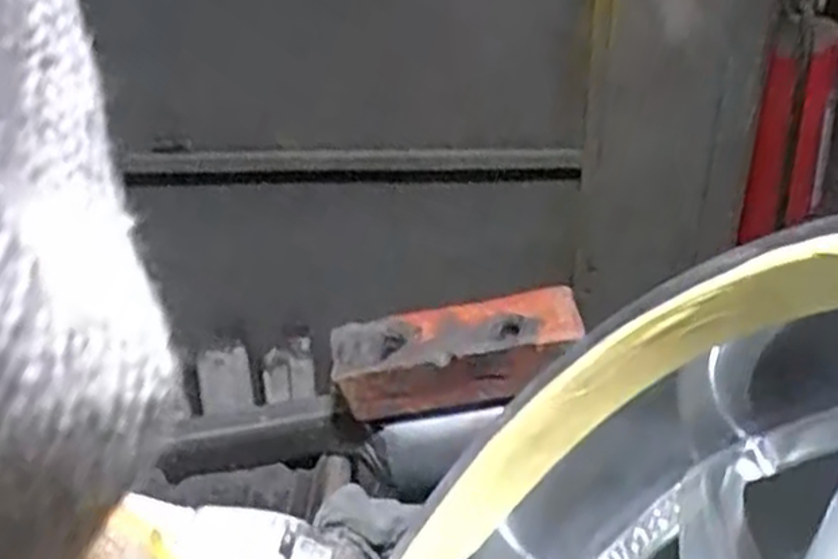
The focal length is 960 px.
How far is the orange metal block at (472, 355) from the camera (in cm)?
68.2
